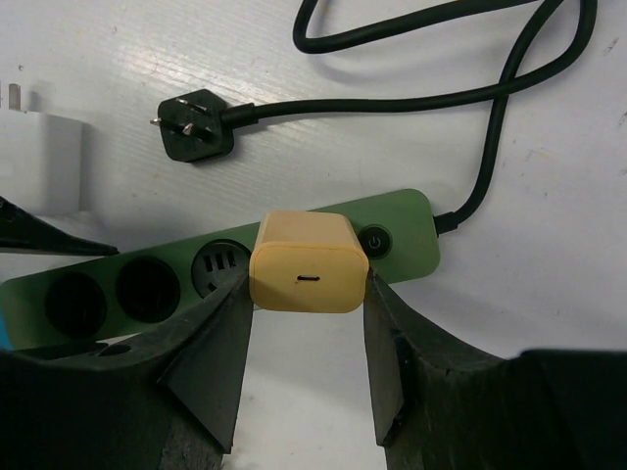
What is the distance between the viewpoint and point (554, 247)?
21.4 centimetres

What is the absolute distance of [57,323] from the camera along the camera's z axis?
21.4cm

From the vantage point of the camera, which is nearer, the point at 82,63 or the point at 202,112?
the point at 202,112

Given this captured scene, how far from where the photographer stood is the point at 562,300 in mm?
217

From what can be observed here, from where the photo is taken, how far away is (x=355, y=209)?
191 mm

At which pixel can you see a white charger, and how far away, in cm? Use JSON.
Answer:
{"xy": [39, 162], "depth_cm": 20.5}

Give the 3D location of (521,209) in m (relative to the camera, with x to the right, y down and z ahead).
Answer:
(0.112, -0.013, 0.213)

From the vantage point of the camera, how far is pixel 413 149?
214mm

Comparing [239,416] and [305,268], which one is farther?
[239,416]

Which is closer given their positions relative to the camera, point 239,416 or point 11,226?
point 11,226

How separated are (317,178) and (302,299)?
97mm

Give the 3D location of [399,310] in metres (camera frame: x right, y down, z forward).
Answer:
(0.021, 0.021, 0.103)

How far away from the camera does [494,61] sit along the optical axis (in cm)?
20.4

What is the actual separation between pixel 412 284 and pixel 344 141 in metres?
0.091

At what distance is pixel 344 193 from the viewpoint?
0.221m

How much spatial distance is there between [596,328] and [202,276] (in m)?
0.223

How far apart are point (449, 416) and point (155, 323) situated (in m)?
0.190

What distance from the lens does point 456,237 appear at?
8.59 inches
